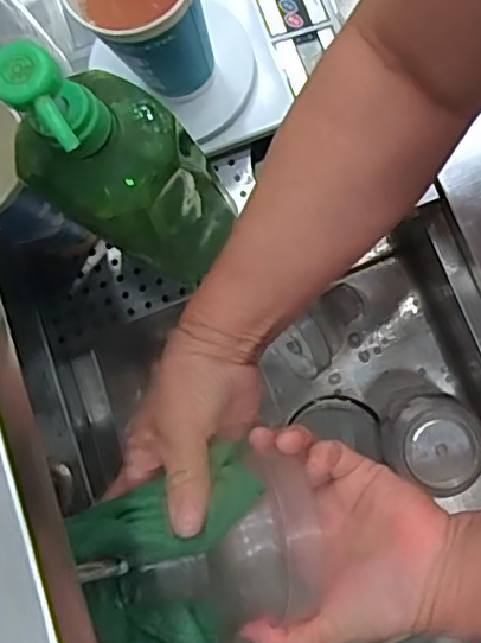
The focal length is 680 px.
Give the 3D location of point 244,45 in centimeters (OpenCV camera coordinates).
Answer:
(0.3, -22.4, 53.2)

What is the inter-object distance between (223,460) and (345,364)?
0.362 meters

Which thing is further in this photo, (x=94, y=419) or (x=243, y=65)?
(x=94, y=419)

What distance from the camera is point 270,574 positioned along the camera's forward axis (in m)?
0.366

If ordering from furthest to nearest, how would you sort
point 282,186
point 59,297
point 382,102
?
point 59,297, point 282,186, point 382,102

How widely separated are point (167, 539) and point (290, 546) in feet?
0.210

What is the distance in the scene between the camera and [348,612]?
0.362m

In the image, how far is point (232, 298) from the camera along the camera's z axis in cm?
38.7

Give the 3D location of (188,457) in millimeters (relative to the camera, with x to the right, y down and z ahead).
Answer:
(-24, 67, 364)

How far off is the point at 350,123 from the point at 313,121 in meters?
0.022

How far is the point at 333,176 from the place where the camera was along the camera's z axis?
350 millimetres

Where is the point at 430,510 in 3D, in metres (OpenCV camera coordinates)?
(0.102, 0.100, 0.368)

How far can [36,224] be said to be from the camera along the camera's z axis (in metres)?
0.486

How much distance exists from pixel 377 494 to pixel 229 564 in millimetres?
85

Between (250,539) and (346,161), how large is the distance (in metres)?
0.201

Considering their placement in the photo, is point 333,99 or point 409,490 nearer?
point 333,99

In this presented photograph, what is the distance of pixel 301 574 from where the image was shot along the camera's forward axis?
36.7 cm

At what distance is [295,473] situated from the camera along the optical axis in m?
0.406

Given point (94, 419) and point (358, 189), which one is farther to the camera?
point (94, 419)

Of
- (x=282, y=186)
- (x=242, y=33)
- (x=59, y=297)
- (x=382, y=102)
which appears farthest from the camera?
(x=59, y=297)

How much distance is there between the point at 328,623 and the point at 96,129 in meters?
0.273

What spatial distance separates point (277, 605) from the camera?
1.197 ft

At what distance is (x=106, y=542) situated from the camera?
0.359m
